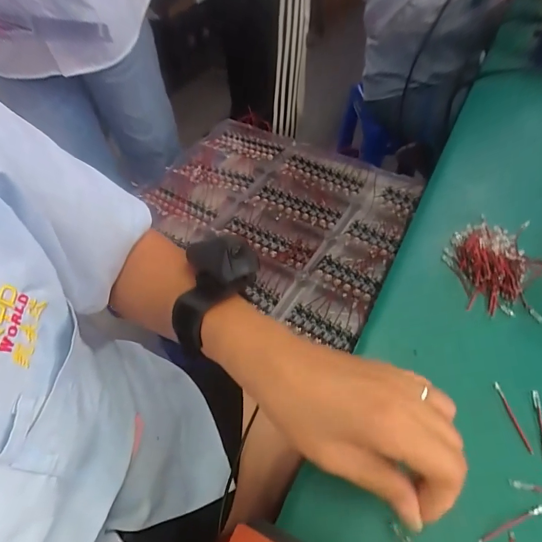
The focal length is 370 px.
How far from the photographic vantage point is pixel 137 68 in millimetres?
884

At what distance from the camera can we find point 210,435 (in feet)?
1.412

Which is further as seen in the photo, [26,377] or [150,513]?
[150,513]

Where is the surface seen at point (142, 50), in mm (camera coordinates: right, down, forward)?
(-308, -528, 881)

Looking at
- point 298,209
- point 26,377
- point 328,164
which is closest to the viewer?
point 26,377

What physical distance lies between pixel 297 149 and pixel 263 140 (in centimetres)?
8.7

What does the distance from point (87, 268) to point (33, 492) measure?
14.6 cm

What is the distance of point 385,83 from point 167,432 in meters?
0.851

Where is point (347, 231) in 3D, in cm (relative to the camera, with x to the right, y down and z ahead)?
(12.5, -6.4, 59.8)

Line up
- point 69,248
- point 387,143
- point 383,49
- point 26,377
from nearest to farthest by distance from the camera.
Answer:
point 26,377 → point 69,248 → point 383,49 → point 387,143

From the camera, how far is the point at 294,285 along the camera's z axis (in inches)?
21.51

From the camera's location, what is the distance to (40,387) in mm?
192

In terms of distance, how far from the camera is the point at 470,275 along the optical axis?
33.3 centimetres

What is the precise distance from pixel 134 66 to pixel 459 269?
34.50 inches

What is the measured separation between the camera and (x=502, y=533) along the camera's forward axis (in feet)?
0.720

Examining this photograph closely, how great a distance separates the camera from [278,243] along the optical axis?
23.62 inches

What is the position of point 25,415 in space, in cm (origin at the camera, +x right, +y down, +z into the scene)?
(-12.1, 7.1, 18.1)

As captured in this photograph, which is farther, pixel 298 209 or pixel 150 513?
pixel 298 209

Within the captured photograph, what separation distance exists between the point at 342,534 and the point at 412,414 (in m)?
0.101

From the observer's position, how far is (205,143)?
30.45 inches

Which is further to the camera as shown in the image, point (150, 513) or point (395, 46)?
point (395, 46)

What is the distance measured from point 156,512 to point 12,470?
175 mm

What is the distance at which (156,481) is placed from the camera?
12.67 inches
